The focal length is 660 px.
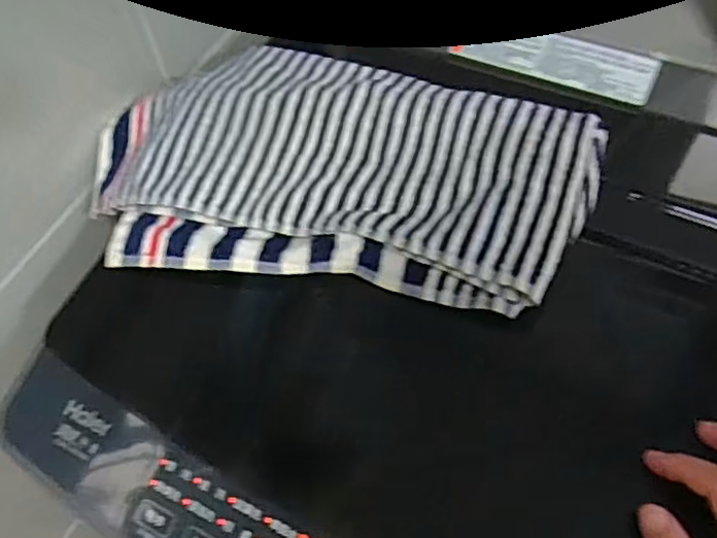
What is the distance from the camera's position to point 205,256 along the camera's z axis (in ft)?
1.415

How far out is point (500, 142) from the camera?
1.414ft

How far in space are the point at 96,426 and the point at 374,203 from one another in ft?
0.746

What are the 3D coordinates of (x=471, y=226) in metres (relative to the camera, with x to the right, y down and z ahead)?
(0.068, -0.026, 0.401)

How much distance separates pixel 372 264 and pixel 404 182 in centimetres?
6.0

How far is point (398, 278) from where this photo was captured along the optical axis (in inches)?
16.28

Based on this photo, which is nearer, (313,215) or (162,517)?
(162,517)

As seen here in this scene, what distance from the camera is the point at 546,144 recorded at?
0.425 m

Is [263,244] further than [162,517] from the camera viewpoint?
Yes

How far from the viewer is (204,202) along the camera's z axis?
444mm

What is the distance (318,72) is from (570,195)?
20.4cm

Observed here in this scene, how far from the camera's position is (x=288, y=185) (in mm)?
444

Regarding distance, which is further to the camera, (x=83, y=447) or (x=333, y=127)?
(x=333, y=127)

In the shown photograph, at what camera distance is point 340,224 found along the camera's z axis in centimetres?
41.3

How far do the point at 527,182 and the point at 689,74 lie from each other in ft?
0.839

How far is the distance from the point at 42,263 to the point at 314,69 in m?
0.261

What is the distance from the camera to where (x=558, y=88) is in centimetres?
50.6

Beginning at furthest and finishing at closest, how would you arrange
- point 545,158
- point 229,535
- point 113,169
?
point 113,169
point 545,158
point 229,535

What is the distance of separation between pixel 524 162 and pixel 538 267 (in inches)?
2.90

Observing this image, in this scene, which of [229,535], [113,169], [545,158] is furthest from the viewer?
[113,169]

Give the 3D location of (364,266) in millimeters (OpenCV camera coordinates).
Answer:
(4, -2, 423)

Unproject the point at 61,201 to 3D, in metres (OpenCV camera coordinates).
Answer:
(-0.241, -0.055, 0.537)

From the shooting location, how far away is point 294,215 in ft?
1.412
